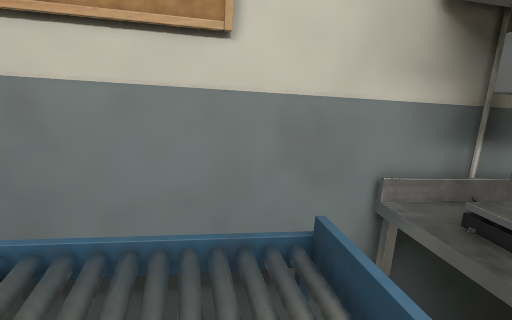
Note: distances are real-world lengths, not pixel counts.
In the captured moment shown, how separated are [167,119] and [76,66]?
252 millimetres

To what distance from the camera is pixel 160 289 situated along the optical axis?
0.689 m

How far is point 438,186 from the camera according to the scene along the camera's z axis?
1101 mm

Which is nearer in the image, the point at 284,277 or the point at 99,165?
the point at 284,277

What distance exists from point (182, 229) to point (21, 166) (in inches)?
17.56

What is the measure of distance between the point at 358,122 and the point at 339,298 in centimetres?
51.5

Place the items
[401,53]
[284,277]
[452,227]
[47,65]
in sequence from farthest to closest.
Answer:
[401,53]
[452,227]
[47,65]
[284,277]

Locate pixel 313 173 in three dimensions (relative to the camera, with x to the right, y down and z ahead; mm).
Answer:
(177, 42, 1030)

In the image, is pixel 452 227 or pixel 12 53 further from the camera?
pixel 452 227

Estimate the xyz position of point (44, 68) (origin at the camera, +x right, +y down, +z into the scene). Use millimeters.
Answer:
(-518, -224, 819)

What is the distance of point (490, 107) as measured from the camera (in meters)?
1.108

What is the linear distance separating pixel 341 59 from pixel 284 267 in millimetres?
601

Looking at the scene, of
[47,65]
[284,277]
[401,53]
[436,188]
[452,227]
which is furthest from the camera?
[436,188]

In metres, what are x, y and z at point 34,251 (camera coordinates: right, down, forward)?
(-0.522, 0.216, 0.788)

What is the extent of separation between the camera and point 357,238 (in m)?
1.120

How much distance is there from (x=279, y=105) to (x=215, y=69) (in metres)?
0.205

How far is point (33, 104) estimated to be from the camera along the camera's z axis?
0.828 meters

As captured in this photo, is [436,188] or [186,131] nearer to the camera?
[186,131]

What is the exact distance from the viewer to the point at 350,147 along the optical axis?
1036 mm

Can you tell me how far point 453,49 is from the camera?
40.77 inches

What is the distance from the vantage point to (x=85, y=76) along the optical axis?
33.13 inches

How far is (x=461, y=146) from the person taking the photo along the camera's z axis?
1120 millimetres

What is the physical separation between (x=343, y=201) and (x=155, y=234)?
588 millimetres
